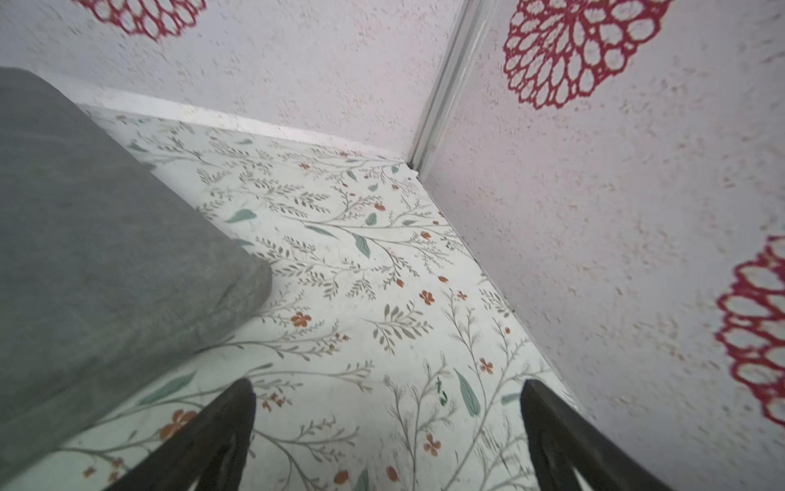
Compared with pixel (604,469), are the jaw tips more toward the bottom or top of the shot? top
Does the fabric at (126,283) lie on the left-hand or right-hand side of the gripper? left
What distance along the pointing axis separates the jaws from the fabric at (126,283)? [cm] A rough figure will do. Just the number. 7
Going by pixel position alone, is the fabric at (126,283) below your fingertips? no
